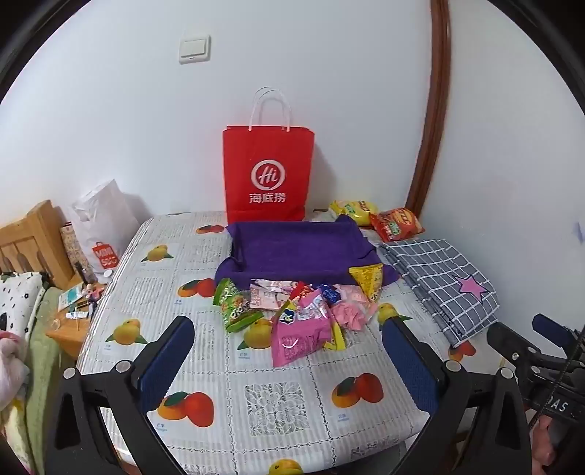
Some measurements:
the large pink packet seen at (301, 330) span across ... 97 mm
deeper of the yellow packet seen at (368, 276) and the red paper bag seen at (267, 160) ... The red paper bag
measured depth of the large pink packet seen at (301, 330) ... 306 mm
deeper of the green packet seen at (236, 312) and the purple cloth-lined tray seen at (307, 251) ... The purple cloth-lined tray
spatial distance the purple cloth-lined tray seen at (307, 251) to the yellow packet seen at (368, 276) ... 178 mm
